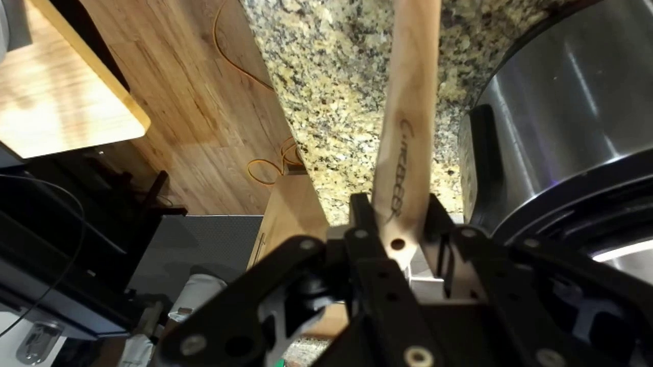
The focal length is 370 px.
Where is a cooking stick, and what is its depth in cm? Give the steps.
Position in the image: (402, 172)
Edge pixels: (382, 130), (433, 135)
Span in the image = √((433 − 382)² + (135 − 130)²) = 51 px
Physical span ≈ 1.9 cm
Distance from the camera = focal length × physical span ÷ span in the image = 370 × 1.9 ÷ 51 = 13.8 cm
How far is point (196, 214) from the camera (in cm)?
241.8
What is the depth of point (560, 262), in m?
0.110
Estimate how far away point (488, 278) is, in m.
0.096
